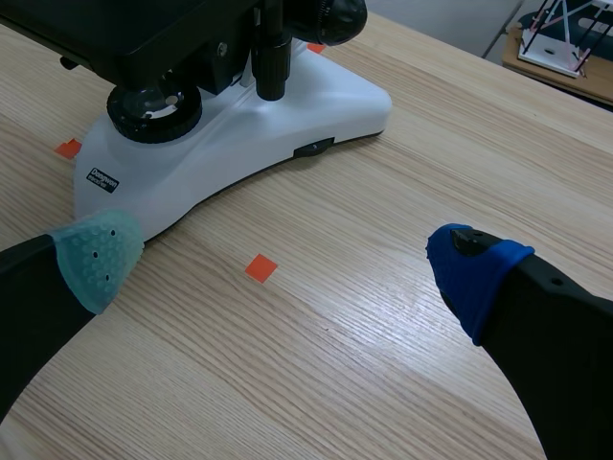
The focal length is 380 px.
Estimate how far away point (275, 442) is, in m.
0.240
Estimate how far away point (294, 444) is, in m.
0.240
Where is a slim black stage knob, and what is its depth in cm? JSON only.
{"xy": [271, 59], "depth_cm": 24.7}
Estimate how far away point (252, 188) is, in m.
0.338
